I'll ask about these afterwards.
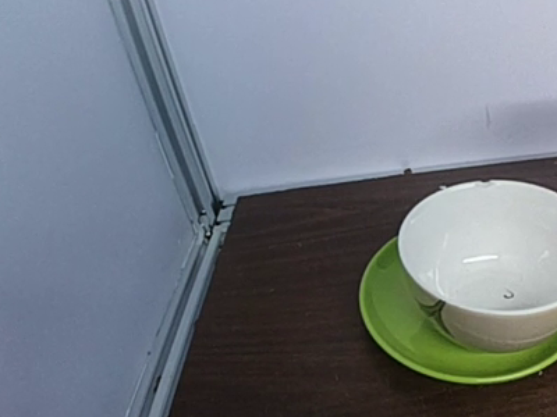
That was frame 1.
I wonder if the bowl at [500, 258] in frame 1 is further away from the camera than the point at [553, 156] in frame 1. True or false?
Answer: false
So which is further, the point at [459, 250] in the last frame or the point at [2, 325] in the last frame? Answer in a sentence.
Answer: I think the point at [459, 250] in the last frame.
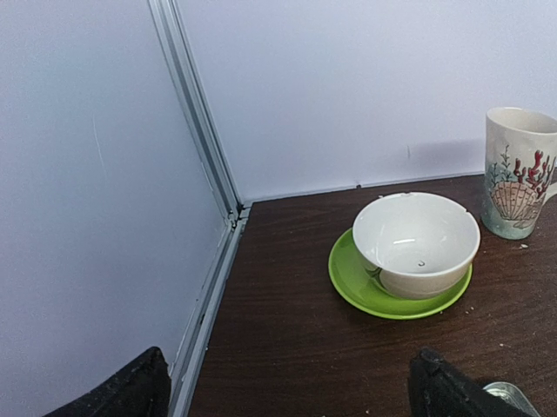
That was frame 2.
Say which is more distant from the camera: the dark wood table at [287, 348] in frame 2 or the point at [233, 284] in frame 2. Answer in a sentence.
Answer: It's the point at [233, 284] in frame 2.
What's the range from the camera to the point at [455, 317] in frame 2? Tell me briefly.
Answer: Roughly 229 mm from the viewpoint.
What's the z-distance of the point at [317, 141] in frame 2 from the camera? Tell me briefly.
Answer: Estimated at 454 mm.
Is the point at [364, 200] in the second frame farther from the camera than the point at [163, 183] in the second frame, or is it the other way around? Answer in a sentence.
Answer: It would be the point at [364, 200] in the second frame.
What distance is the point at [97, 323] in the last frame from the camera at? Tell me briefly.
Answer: About 202 mm from the camera.
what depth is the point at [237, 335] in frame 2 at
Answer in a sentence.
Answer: Its depth is about 273 mm.
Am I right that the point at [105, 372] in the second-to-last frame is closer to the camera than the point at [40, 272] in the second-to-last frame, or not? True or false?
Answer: false
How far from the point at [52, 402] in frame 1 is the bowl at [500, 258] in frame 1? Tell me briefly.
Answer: Around 301 mm.
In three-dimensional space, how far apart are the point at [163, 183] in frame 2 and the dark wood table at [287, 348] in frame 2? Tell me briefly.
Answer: Approximately 243 mm.
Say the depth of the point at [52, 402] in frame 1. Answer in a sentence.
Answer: I'd estimate 250 mm.
